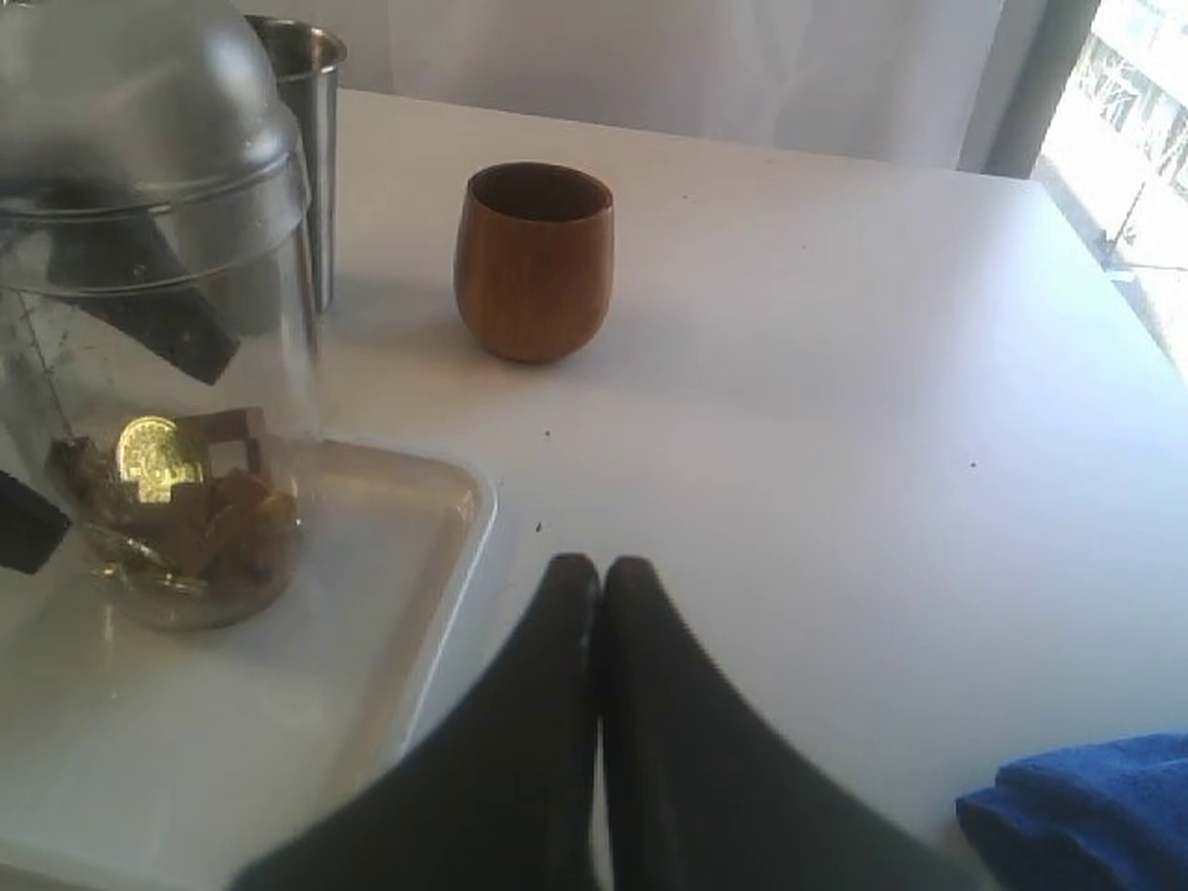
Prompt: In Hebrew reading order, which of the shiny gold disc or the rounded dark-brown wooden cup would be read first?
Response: The rounded dark-brown wooden cup

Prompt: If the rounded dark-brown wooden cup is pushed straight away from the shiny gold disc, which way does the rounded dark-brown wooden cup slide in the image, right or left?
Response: Right

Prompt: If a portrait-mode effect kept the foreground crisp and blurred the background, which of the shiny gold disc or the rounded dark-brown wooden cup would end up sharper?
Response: The shiny gold disc

